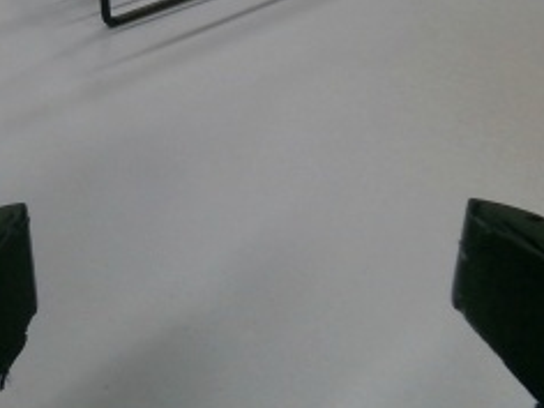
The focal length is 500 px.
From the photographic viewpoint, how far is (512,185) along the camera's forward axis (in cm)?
21.5

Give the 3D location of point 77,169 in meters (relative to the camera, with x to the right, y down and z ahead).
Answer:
(-0.072, -0.013, 0.177)

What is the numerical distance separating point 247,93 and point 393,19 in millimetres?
107

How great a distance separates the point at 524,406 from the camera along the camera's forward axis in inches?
6.19

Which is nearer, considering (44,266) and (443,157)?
(44,266)

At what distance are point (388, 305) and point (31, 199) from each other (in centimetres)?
12.6

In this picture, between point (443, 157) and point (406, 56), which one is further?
point (406, 56)

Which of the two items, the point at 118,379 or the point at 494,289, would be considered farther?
the point at 118,379

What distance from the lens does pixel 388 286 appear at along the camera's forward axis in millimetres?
173

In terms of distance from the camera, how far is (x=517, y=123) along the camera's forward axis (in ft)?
0.788

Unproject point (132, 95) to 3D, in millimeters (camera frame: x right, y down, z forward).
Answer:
(-59, -46, 206)

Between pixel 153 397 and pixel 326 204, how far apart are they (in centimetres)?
9.3

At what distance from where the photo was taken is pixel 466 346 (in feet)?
0.542

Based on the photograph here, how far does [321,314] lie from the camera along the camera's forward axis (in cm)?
16.2

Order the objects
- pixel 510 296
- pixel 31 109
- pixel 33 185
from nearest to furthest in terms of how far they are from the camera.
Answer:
pixel 510 296 < pixel 33 185 < pixel 31 109

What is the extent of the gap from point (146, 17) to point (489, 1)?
0.655 ft

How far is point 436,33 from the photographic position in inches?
10.91

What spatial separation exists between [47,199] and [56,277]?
3.2 centimetres

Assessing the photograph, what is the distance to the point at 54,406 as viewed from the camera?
0.127m

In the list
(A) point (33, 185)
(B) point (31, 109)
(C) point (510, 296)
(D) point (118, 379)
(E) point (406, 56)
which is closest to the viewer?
(C) point (510, 296)

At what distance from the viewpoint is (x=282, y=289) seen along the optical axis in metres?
0.164

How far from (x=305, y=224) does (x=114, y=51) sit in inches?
4.77

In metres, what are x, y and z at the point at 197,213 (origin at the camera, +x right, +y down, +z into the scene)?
(-0.027, 0.003, 0.176)
